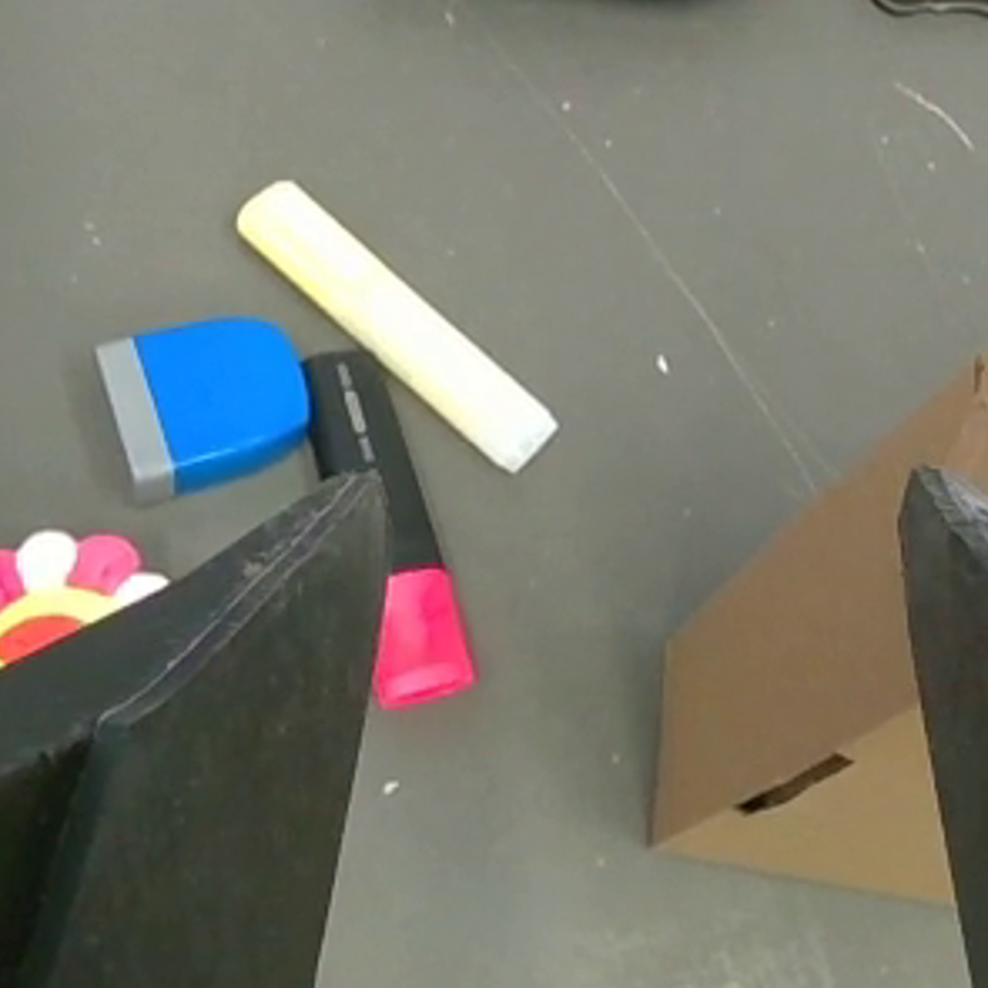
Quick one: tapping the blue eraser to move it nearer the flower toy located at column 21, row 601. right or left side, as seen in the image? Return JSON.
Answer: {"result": "right"}
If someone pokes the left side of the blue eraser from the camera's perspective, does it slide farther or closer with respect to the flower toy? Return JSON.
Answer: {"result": "farther"}
